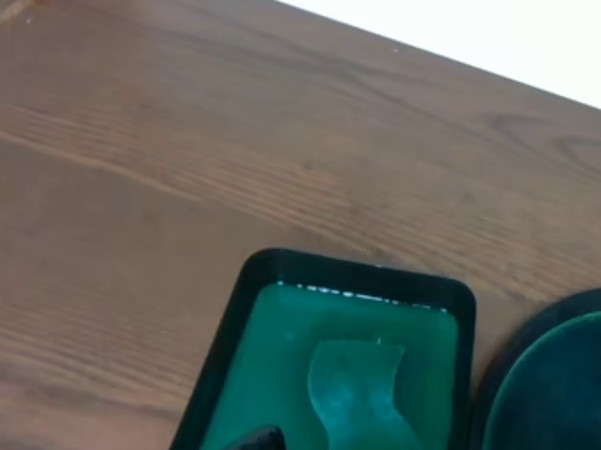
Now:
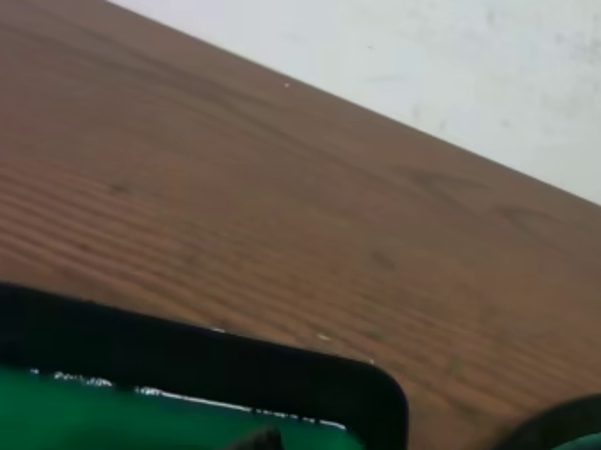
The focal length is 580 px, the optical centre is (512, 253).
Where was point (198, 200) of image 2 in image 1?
[351, 167]
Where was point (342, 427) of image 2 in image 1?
[444, 310]
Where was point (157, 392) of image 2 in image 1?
[353, 294]
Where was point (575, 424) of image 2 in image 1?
[582, 306]
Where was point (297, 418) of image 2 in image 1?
[421, 306]
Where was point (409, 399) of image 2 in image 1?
[478, 296]
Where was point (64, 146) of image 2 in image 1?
[272, 139]
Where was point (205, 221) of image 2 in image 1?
[358, 183]
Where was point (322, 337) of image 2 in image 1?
[432, 256]
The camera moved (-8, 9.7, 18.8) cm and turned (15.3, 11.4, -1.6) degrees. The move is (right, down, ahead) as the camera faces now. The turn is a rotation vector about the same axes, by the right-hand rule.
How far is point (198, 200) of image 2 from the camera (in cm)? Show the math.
Same point in image 1: (351, 167)
Lens distortion: small
Corrected for the turn = (351, 167) rotated by (-15.3, -11.4, 1.6) degrees = (219, 316)
Shift in y = 316 - 200 = 116 px
Pixels from centre = 316 - 253 = 63 px
Depth = (focal length * move down - pixels from centre * move ahead) / shift = (580 * 9.7 - 63 * 18.8) / 116 = (5626 - 1184.4) / 116 = 4441.6 / 116 = 38.3 cm
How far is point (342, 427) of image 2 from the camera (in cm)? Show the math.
Same point in image 1: (444, 310)
Lens distortion: small
Corrected for the turn = (444, 310) rotated by (-15.3, -11.4, 1.6) degrees = (309, 478)
Shift in y = 478 - 427 = 51 px
Pixels from centre = 478 - 253 = 225 px
Depth = (focal length * move down - pixels from centre * move ahead) / shift = (580 * 9.7 - 225 * 18.8) / 51 = (5626 - 4230) / 51 = 1396 / 51 = 27.4 cm
